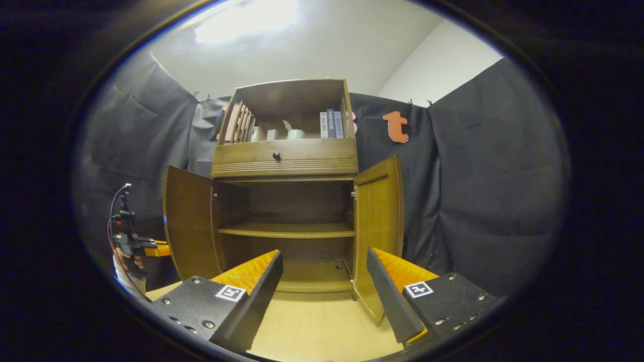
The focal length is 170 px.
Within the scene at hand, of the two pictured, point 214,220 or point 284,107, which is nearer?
point 214,220

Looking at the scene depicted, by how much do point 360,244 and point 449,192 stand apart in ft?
2.381

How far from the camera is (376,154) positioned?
3.034 feet

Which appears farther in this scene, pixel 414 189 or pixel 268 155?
pixel 414 189

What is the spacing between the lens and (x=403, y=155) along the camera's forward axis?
90.9 centimetres

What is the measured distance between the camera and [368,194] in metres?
0.408

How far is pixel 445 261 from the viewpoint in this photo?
2.244 feet

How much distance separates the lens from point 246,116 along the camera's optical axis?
746 millimetres

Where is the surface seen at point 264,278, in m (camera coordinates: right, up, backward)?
(-0.044, -0.079, -0.096)

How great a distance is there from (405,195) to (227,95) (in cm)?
148.1

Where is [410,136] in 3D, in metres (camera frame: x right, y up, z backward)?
(0.598, 0.375, -0.941)

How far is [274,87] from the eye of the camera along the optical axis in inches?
25.37

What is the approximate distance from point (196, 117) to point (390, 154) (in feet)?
4.179

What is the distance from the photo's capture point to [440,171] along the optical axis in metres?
0.839

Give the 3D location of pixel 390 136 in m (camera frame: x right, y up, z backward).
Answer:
(0.441, 0.362, -0.945)

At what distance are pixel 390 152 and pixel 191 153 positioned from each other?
3.912ft

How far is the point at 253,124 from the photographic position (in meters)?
0.859

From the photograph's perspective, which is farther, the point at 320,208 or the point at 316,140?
the point at 320,208

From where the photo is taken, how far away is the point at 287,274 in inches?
24.57

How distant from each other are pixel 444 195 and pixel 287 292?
3.346 feet

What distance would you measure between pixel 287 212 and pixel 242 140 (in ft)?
1.588
